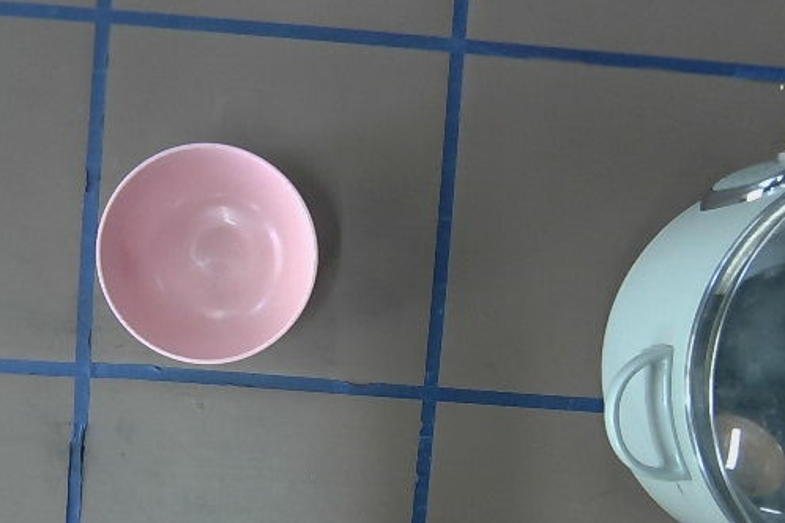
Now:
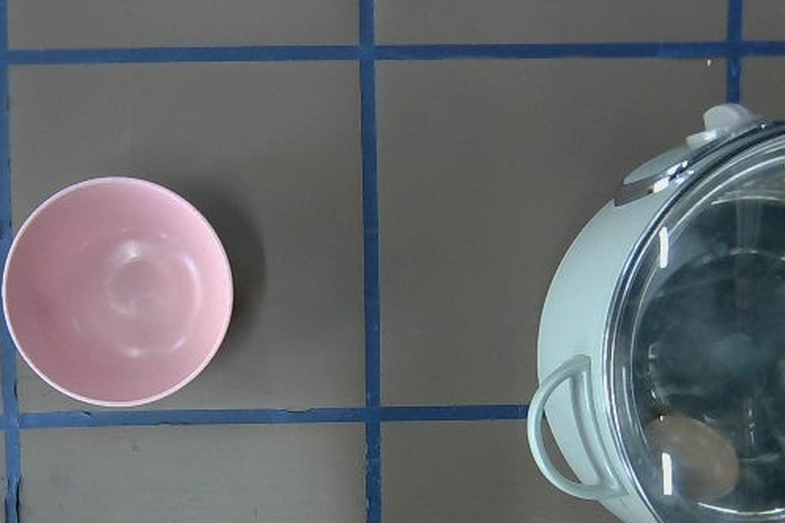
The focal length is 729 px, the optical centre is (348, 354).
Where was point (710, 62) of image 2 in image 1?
[782, 87]
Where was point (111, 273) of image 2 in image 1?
[197, 236]
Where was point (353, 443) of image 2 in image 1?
[409, 419]
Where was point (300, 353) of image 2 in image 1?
[366, 329]
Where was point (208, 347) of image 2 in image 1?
[287, 316]
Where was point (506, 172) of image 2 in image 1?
[580, 173]
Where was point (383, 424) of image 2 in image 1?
[439, 404]
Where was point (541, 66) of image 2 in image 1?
[623, 75]
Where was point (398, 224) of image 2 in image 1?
[472, 213]
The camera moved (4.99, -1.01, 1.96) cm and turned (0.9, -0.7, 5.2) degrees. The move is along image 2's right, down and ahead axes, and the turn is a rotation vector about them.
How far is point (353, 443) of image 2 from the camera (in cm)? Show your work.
Same point in image 1: (409, 419)
Lens distortion: small
Without the rotation = (409, 419) rotated by (-0.9, 0.7, -5.2) degrees = (424, 424)
Shift in x = 424 - 353 = 71 px
Pixels from centre = 424 - 348 = 76 px
Depth = (focal length * move right - pixels from centre * move ahead) / shift = (729 * 4.99 - 76 * 1.96) / 71 = (3637.71 - 148.96) / 71 = 3488.75 / 71 = 49.1 cm
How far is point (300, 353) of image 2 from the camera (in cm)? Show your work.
Same point in image 1: (366, 329)
Lens distortion: small
Without the rotation = (366, 329) rotated by (-0.9, 0.7, -5.2) degrees = (373, 339)
Shift in x = 373 - 300 = 73 px
Pixels from centre = 373 - 348 = 25 px
Depth = (focal length * move right - pixels from centre * move ahead) / shift = (729 * 4.99 - 25 * 1.96) / 73 = (3637.71 - 49) / 73 = 3588.71 / 73 = 49.2 cm
